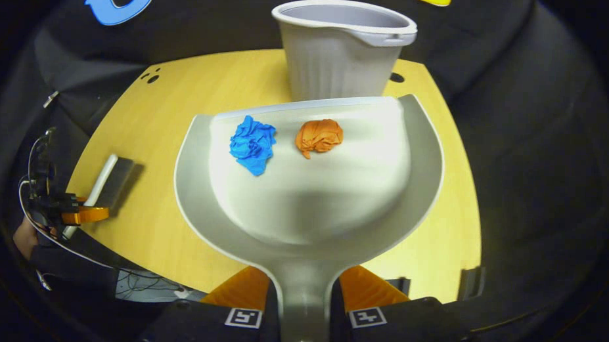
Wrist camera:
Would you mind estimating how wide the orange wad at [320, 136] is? 4 centimetres
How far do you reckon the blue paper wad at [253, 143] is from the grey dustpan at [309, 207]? 7 centimetres
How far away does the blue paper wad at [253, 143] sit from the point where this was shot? 16 centimetres
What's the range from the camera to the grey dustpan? 15 centimetres
